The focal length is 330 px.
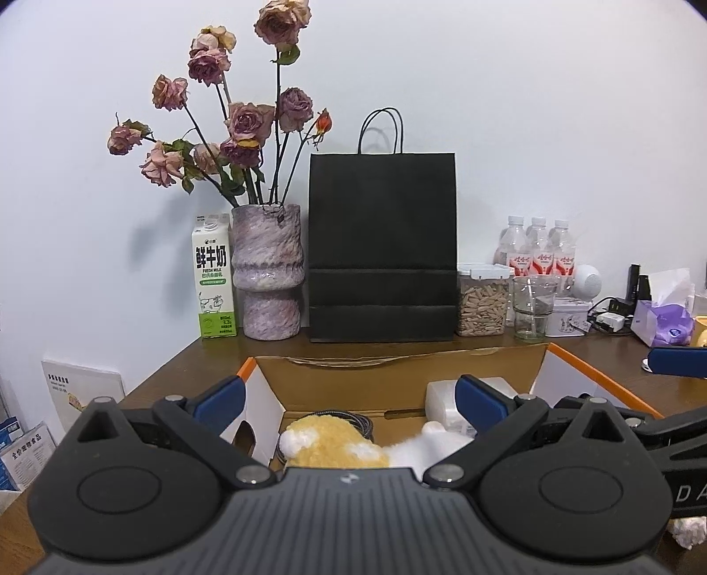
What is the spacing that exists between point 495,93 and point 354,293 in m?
0.544

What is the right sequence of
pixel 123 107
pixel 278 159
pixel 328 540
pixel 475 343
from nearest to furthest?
pixel 328 540, pixel 278 159, pixel 475 343, pixel 123 107

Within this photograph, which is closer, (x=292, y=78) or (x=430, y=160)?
(x=430, y=160)

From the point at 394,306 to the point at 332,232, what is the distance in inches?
6.42

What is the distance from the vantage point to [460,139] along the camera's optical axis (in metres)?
0.609

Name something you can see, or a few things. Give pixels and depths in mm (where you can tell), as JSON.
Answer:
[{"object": "open cardboard box", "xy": [398, 367], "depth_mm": 327}, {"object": "coiled braided cable", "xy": [358, 420]}, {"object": "plush toy", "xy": [336, 447], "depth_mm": 176}]

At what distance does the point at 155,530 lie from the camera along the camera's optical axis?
0.121ft

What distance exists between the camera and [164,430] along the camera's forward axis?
7.7 cm

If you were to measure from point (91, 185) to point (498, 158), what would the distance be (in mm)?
1006

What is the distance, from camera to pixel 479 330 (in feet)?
1.897

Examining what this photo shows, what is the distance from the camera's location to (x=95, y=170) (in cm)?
63.1

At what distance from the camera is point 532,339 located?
1.767 ft

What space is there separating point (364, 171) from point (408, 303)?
23.7cm

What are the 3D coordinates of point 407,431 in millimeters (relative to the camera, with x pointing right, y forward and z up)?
(56, 304, -134)

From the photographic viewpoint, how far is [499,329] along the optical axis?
57.8cm

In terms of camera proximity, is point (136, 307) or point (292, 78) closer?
point (292, 78)

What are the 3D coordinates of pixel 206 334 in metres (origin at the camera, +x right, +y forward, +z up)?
(-0.281, 0.594, -0.073)

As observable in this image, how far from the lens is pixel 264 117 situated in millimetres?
432
